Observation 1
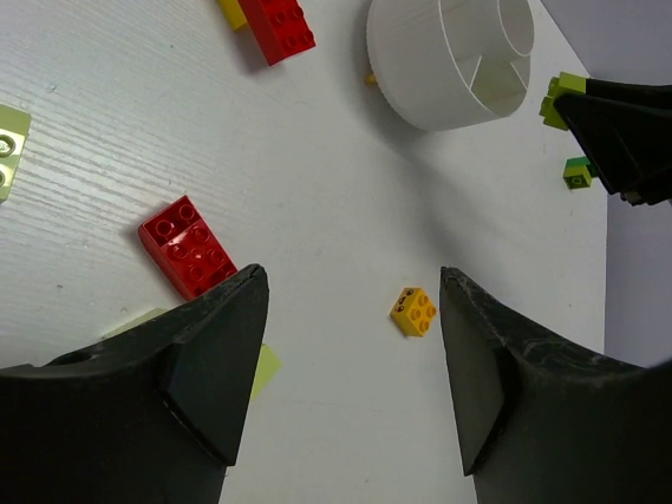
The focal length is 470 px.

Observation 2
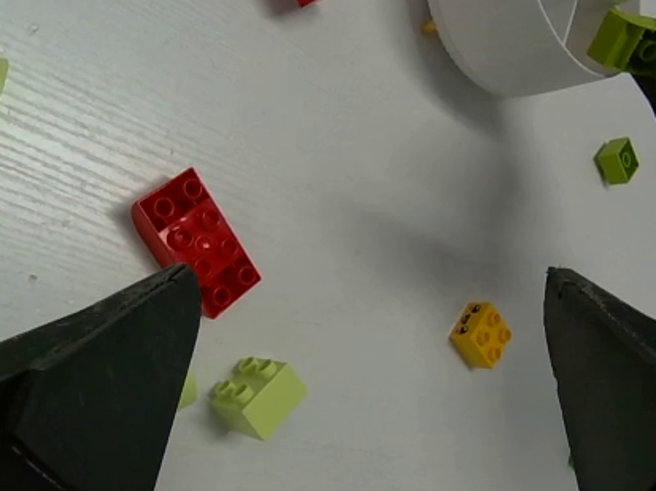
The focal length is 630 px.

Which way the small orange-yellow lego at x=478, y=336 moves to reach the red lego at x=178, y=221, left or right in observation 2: left.
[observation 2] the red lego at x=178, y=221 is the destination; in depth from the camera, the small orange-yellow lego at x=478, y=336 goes closer
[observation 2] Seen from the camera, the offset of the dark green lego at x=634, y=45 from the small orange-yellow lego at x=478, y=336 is 92 mm to the right, 184 mm up and 27 mm back.
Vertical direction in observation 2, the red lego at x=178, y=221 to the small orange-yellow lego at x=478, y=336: down.
